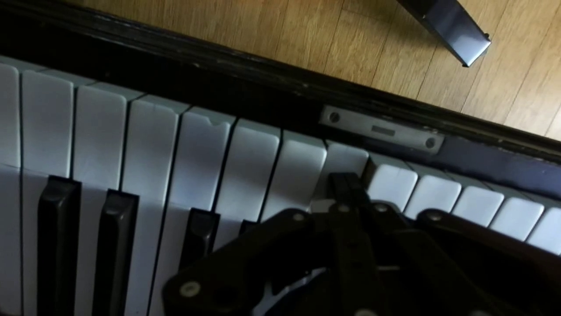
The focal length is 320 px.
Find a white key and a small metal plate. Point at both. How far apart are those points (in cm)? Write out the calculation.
White key: pixel (256, 137), depth ≈ 15.1 cm
Small metal plate: pixel (345, 120), depth ≈ 17.0 cm
Difference in the image plane ≈ 4.7 cm
Depth difference = 17.0 - 15.1 = 1.9 cm
Straight-line distance = sqrt(difference in the image plane^2 + depth difference^2) = sqrt(4.7^2 + 1.9^2) = 5.1 cm
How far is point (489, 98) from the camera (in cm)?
87.8
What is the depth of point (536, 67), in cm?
85.4
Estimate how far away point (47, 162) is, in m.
0.153
